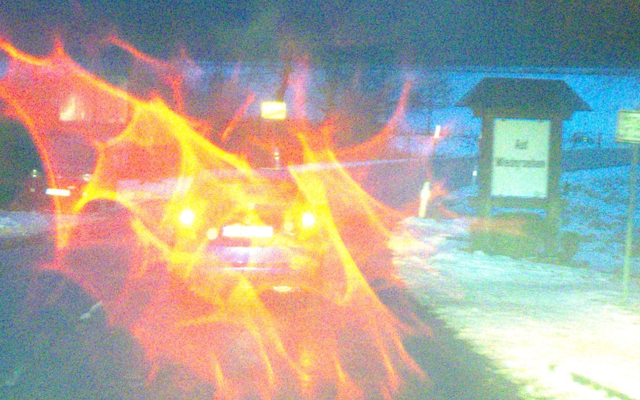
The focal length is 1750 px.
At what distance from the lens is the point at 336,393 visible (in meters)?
12.0

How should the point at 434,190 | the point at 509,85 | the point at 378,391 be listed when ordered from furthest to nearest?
the point at 434,190, the point at 509,85, the point at 378,391

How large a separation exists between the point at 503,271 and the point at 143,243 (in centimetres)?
860

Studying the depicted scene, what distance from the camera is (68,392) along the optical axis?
1168 centimetres

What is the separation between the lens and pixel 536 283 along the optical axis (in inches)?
959

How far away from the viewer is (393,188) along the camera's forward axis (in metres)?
43.5

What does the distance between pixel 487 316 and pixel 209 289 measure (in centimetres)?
287

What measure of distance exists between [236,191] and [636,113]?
4.53 m

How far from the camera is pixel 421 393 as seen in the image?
11.7 metres

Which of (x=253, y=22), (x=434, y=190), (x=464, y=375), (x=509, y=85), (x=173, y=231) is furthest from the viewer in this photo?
(x=253, y=22)

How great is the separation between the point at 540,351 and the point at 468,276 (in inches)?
394

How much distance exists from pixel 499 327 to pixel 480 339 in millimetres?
648

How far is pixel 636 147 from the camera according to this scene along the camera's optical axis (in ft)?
62.8

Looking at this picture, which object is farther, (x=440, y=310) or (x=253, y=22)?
(x=253, y=22)

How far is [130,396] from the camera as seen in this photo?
11.7 metres

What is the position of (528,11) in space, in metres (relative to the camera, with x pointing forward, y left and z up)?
(21.19, -2.52, 2.26)

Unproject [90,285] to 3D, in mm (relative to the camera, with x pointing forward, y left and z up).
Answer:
(21065, 2745, -1017)

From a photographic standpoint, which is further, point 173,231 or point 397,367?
point 173,231

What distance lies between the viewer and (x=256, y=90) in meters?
68.4

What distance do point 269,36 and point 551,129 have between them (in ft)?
134

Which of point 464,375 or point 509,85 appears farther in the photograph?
point 509,85

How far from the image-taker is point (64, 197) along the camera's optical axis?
3860 centimetres

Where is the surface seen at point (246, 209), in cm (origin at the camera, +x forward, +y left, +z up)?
(1806, 76, -9)
